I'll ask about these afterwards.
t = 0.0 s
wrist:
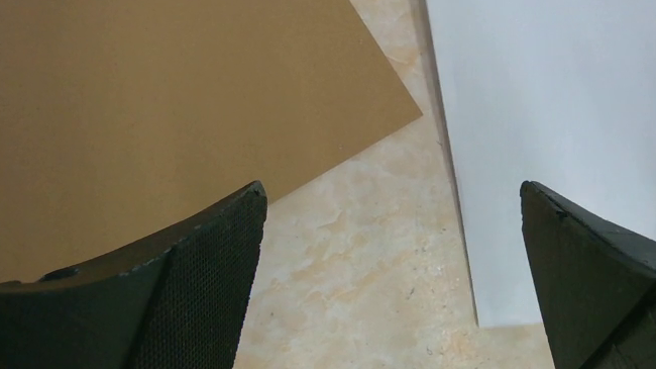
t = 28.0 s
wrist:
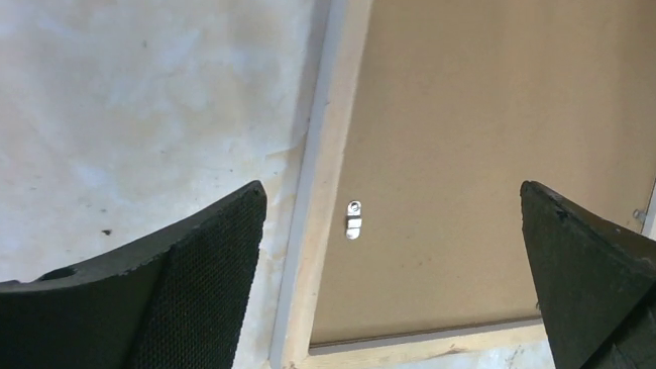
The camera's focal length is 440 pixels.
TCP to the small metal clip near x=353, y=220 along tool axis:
5.1 centimetres
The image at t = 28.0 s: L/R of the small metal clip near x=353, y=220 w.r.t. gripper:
Left
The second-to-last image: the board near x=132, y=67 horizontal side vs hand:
Left
